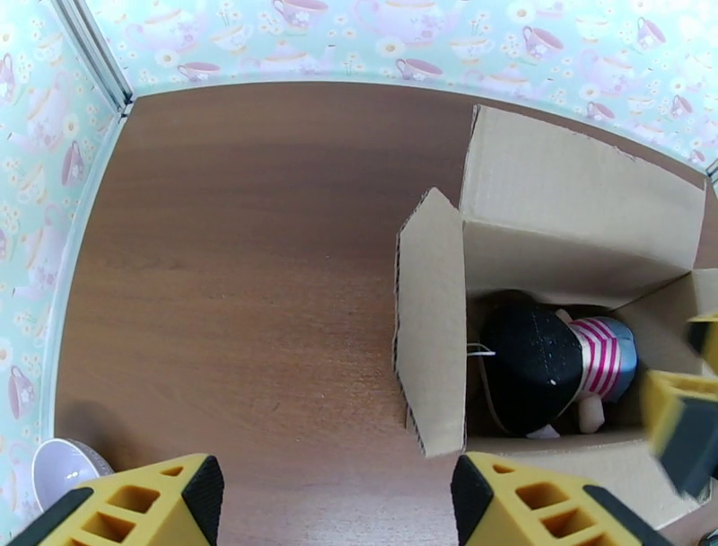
### What depth does the camera see the small doll at [538, 368] at (inches)? Roughly is fine.
10 inches.

### What depth does the camera see the box at [574, 206] at (inches)? Roughly is fine.
8 inches.

### What depth does the camera see pixel [377, 301] at (inches)? Roughly is fine.
14 inches.

### What depth does the camera see pixel [340, 71] at (inches)? Roughly is fine.
19 inches.

### What depth does the camera see pixel [79, 180] at (inches)? Roughly is fine.
17 inches.

### What depth does the camera see pixel [458, 13] at (inches)? Roughly is fine.
14 inches.

